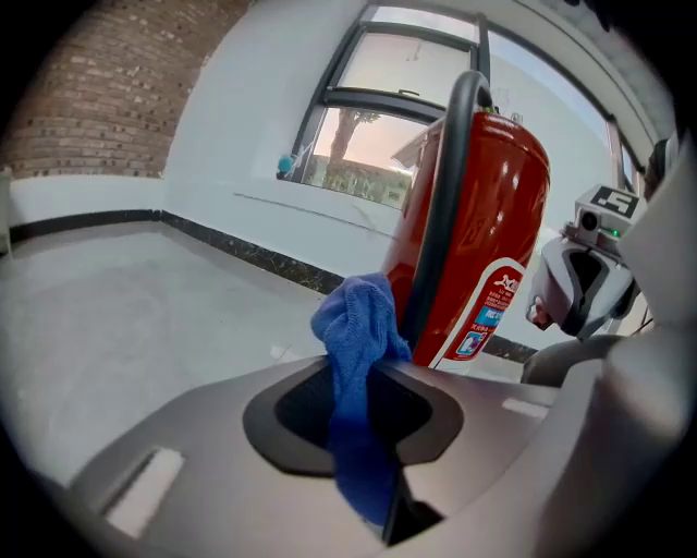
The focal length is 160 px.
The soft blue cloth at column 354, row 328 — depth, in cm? 9.1cm.
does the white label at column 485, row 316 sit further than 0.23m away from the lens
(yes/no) No.
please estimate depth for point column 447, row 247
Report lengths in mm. 80mm.
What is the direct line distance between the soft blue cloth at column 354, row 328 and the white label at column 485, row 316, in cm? 9.2cm.
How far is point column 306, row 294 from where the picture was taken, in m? 0.601m.
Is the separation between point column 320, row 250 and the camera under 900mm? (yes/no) Yes.
